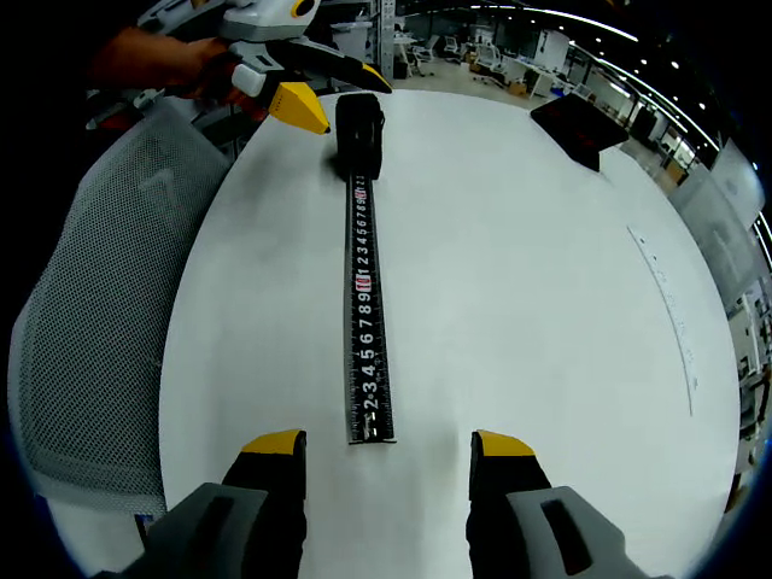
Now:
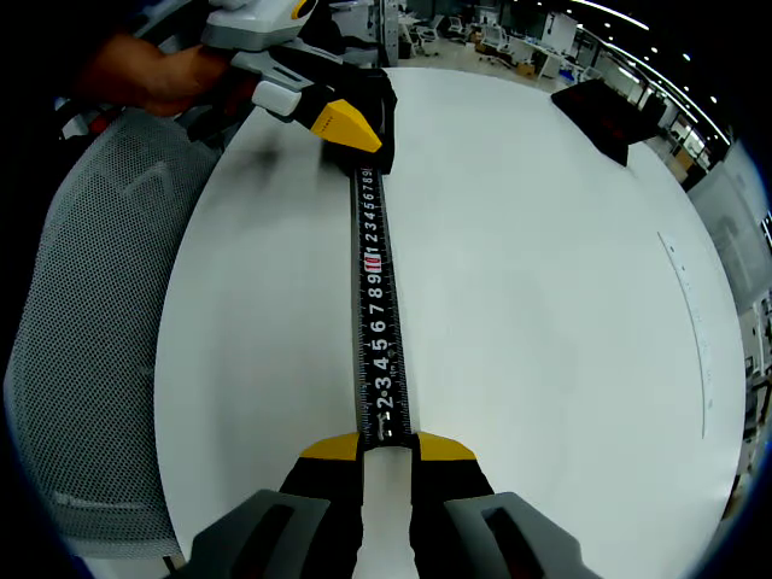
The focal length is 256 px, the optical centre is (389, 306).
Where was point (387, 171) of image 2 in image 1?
[376, 177]
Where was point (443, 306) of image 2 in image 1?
[418, 280]
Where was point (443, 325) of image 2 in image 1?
[418, 294]
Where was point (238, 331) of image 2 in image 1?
[245, 300]
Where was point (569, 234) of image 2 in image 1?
[536, 228]
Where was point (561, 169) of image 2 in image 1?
[533, 176]
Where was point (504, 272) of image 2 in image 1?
[473, 255]
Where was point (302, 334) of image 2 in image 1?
[300, 301]
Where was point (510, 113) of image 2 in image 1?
[491, 130]
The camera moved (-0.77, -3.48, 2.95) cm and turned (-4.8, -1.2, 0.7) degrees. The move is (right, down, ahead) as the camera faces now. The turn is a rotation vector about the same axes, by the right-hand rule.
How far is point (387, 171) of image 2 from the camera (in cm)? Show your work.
In image 1: (376, 177)
Lens distortion: too large to triangulate
Depth by eye ≈ 19.4 cm
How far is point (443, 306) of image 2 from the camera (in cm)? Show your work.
In image 1: (418, 280)
Lens distortion: small
Without the rotation = (418, 280) rotated by (4.8, 1.2, -0.7) degrees = (423, 258)
Disparity in y = 258 − 306 = -48 px
Pixels from centre = 258 − 306 = -48 px
Depth = (focal length × move down − pixels from centre × move ahead) / disparity = (256 × (-3.48) − (-48) × 2.95) / (-48) = (-890.88 − (-141.6)) / (-48) = -749.28 / (-48) = 15.6 cm
